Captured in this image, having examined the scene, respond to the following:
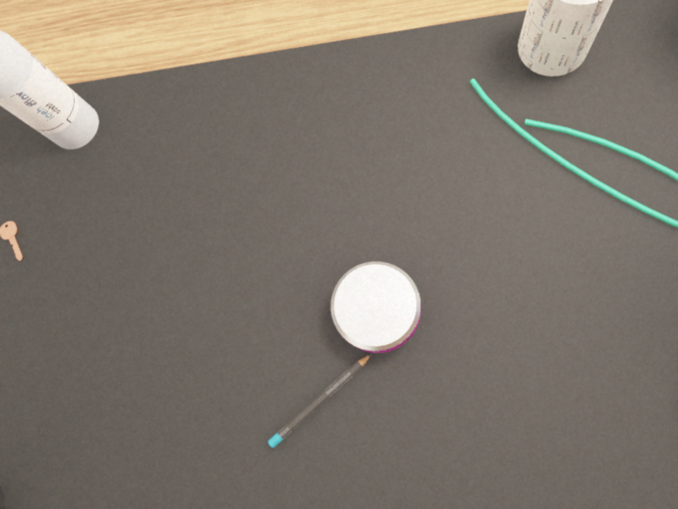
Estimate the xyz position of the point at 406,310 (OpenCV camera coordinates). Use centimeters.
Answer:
(6.3, 5.2, 51.0)

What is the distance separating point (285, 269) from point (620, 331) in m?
0.329

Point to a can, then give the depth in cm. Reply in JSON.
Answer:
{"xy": [375, 307], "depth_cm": 51.5}

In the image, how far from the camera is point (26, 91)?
54.4cm

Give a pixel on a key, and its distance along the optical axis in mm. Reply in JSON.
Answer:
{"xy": [11, 237], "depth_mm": 628}

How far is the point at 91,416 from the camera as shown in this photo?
56.5 centimetres

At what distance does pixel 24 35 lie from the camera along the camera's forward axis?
1.871 meters

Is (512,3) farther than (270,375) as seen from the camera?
Yes

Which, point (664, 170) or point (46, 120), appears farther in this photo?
point (46, 120)

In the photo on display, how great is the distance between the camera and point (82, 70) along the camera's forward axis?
1798 millimetres

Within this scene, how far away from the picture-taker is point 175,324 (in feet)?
1.891

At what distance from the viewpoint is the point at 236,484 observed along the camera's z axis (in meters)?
0.527

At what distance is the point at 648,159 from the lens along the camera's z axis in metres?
0.542

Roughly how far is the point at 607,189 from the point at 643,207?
0.121 feet

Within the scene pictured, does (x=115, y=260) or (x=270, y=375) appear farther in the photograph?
(x=115, y=260)

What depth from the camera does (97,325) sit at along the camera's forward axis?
58.9 centimetres

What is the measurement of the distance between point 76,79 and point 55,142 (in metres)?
1.349

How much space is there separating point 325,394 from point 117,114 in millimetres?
410

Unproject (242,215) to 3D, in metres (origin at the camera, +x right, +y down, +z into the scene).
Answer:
(-0.104, -0.042, 0.596)
